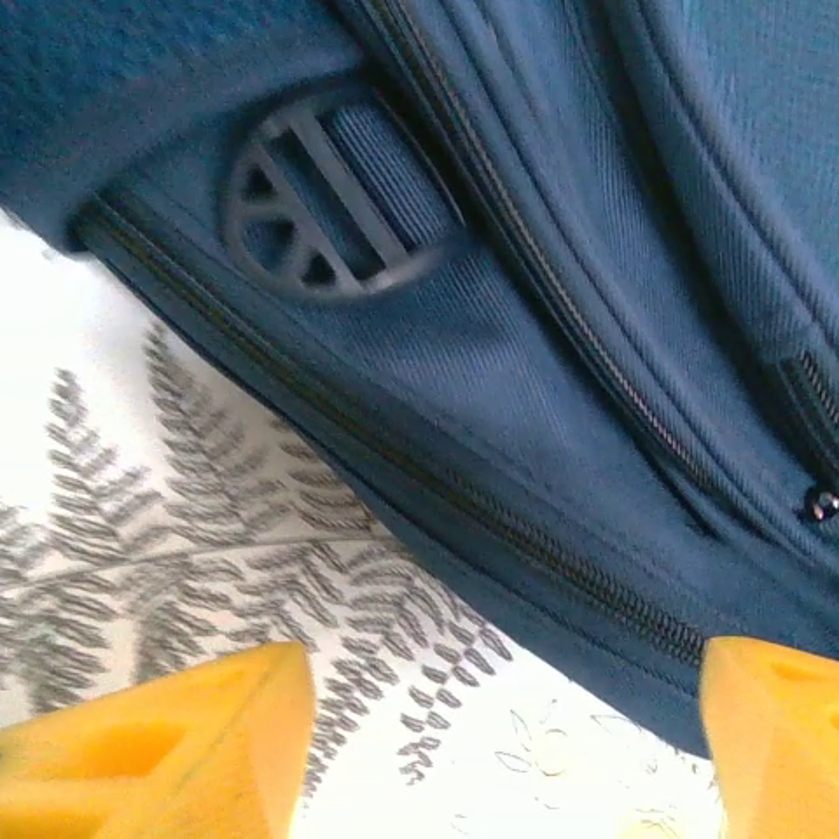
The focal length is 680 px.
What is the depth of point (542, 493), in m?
0.12
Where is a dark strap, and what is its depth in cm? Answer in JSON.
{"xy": [53, 91], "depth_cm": 8.6}
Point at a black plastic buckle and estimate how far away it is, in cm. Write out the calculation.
Location: (308, 270)
Edge pixels: (237, 263), (421, 149)
Apparent size = √((421 - 237)² + (263 - 149)²) = 216 px
True size ≈ 3.2 cm
Depth = focal length × true size / apparent size = 680 × 3.2 / 216 = 10.1 cm
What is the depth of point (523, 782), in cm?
15.1
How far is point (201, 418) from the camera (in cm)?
12.9
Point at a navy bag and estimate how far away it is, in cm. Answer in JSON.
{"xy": [661, 397], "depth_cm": 11.9}
